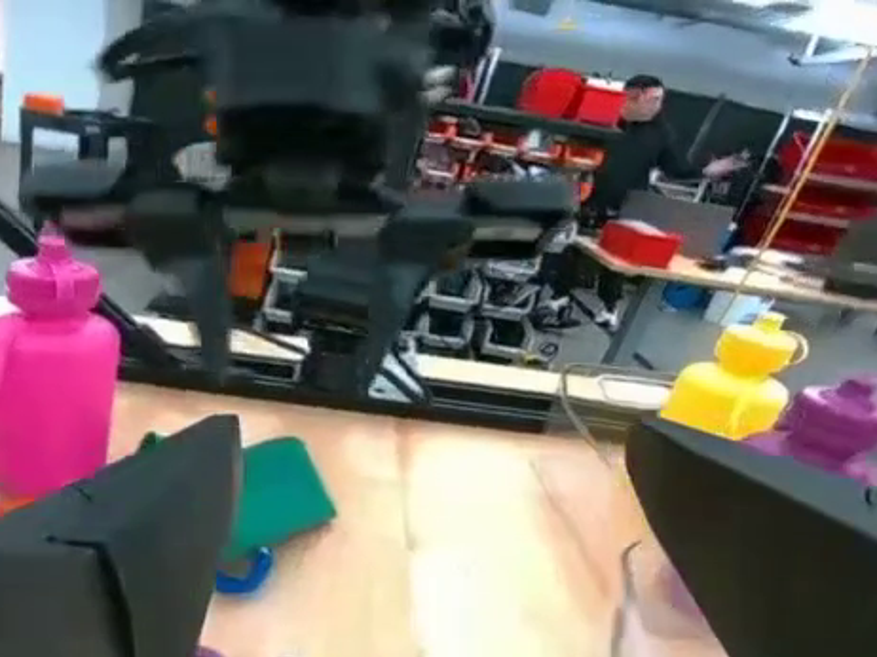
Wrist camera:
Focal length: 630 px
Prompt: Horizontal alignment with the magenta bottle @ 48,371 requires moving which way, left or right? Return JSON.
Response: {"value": "left"}

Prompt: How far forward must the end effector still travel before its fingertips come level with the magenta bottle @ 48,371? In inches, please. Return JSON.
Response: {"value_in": 10.1}

